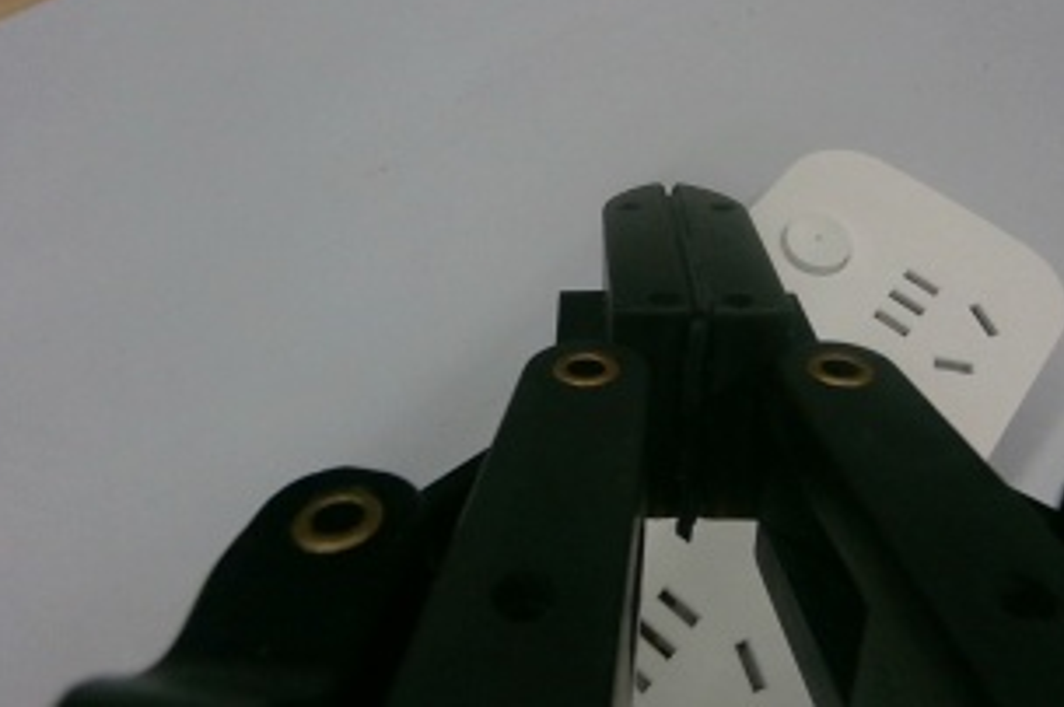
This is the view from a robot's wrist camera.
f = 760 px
### Given the location of the power strip at <918, 281>, what camera-frame translation (left/right, up/down, forward/back) would bring the round button at <813, 236> to it?
right by 2.2 cm, down by 1.0 cm, back by 0.3 cm

### With fingers that open to 2.5 cm, is the round button too wide for the gripper to close around it? Return a boolean.
false

